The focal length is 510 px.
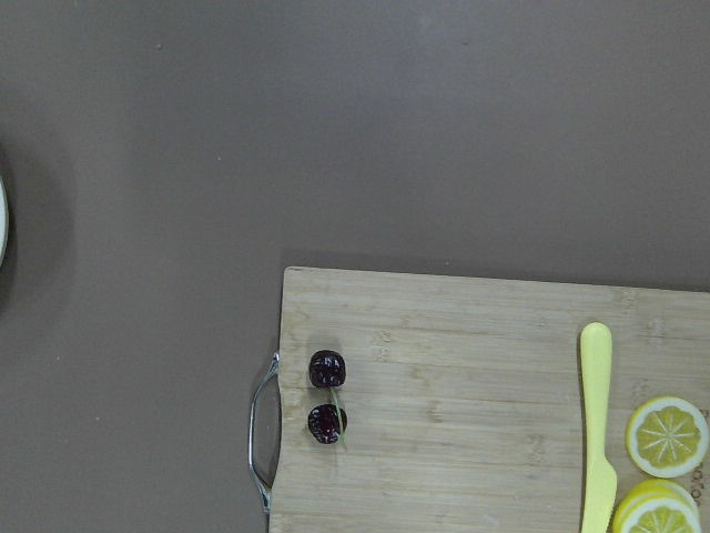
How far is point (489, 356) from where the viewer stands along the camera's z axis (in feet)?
1.194

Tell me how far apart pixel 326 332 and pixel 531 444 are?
0.546 ft

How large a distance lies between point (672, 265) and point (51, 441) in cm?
47.8

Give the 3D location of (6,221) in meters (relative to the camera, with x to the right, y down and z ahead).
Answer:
(-0.241, -0.030, 0.352)

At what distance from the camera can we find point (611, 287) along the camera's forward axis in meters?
0.367

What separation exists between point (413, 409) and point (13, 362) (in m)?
0.293

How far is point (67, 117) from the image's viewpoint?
14.68 inches

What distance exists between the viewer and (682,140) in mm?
382

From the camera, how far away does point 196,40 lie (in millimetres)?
374

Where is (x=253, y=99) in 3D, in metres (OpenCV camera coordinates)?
(-0.075, -0.121, 0.375)

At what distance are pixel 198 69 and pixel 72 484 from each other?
0.318 metres

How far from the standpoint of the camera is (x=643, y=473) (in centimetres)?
36.6

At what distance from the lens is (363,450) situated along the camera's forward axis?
0.363 meters

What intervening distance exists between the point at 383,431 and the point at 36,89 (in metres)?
0.352

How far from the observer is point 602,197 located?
1.250ft

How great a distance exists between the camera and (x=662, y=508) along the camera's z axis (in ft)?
1.152

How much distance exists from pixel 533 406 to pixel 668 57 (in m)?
0.278

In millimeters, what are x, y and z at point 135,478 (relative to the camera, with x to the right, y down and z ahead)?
(-162, 157, 377)
